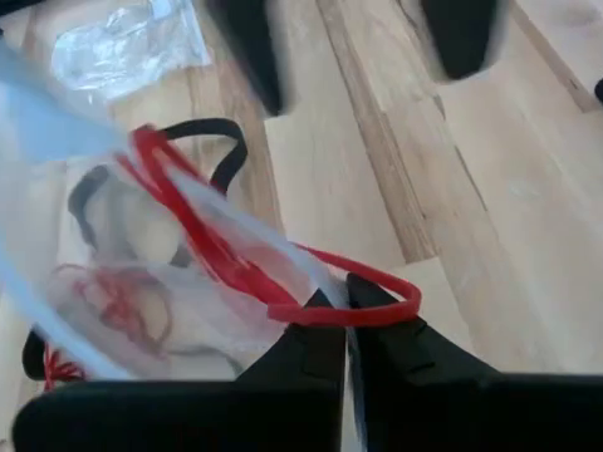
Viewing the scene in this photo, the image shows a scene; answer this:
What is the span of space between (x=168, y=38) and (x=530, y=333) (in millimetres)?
405

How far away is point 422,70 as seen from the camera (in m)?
0.31

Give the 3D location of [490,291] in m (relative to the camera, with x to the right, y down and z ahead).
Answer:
(0.105, 0.037, 0.224)

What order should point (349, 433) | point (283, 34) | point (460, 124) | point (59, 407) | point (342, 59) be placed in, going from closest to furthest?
1. point (59, 407)
2. point (349, 433)
3. point (460, 124)
4. point (342, 59)
5. point (283, 34)

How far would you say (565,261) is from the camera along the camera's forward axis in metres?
0.22

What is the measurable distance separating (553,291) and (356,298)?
0.18 m

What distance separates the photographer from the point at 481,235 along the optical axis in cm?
24.1

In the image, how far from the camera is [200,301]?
0.846ft

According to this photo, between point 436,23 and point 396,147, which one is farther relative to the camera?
point 396,147

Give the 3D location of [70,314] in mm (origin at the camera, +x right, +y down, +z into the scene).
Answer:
(-155, 59, 273)

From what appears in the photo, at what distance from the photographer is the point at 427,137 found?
0.28 metres

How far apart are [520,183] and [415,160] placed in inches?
2.63

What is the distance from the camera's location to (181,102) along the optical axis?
36.2 cm

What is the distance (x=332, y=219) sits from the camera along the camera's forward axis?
0.886 ft

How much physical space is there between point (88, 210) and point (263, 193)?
139 millimetres

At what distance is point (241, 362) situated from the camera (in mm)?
233

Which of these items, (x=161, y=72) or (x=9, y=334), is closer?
(x=9, y=334)
